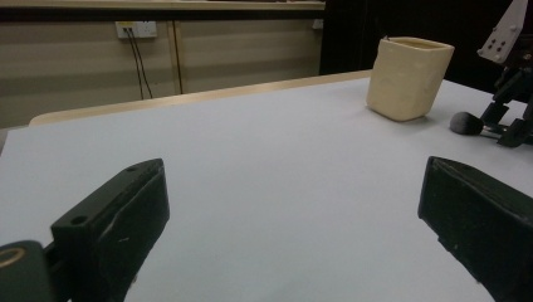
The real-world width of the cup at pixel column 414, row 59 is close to 4in.
